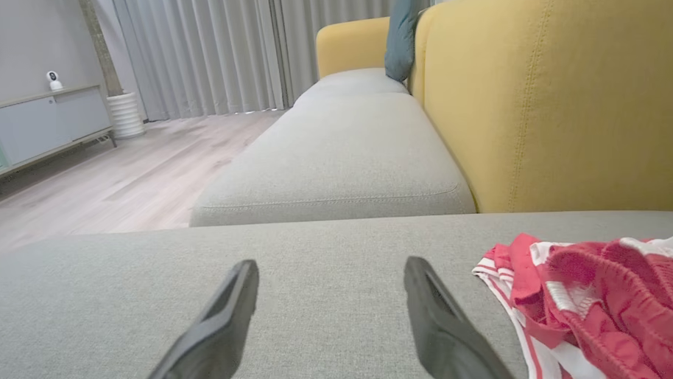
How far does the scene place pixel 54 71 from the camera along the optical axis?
2.817m

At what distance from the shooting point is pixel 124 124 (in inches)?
128.11

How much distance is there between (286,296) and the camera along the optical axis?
32.7cm

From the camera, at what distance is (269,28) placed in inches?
142.79

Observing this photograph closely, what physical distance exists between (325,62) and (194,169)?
1343mm

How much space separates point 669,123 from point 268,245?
22.13 inches

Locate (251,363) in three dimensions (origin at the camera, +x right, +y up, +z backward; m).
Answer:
(-0.065, -0.131, -0.258)

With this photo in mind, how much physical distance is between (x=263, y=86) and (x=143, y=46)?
1287 millimetres

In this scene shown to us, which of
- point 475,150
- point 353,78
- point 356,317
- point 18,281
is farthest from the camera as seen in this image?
point 353,78

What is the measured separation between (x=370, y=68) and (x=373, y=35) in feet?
0.710

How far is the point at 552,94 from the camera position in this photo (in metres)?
0.517

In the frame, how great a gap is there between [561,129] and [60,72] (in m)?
3.605

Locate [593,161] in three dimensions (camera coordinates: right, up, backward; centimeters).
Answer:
(36.9, 4.0, -53.3)

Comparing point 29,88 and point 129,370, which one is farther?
point 29,88

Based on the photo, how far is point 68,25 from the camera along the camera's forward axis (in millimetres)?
3071

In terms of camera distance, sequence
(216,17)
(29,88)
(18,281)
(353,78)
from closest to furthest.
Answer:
1. (18,281)
2. (353,78)
3. (29,88)
4. (216,17)

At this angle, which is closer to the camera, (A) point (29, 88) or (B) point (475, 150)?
(B) point (475, 150)

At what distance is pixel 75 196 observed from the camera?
193.7 centimetres

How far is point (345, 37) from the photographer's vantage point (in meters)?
2.789

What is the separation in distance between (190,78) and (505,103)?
390.3 cm

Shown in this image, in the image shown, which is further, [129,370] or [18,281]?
[18,281]

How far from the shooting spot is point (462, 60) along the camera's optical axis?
85.0cm

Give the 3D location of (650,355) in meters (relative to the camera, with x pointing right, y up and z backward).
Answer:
(0.161, -0.084, -0.174)
